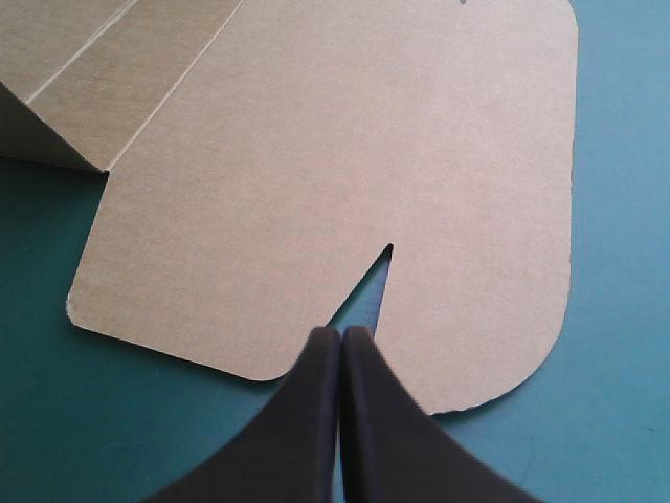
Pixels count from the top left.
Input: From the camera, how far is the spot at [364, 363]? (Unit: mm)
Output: 99
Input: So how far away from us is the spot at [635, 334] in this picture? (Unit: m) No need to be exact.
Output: 0.27
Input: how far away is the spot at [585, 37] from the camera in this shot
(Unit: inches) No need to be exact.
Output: 17
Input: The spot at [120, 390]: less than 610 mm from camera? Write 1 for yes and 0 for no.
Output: 1
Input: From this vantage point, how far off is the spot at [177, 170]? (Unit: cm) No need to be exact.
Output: 33
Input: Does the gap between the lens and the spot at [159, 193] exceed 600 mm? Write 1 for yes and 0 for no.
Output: 0
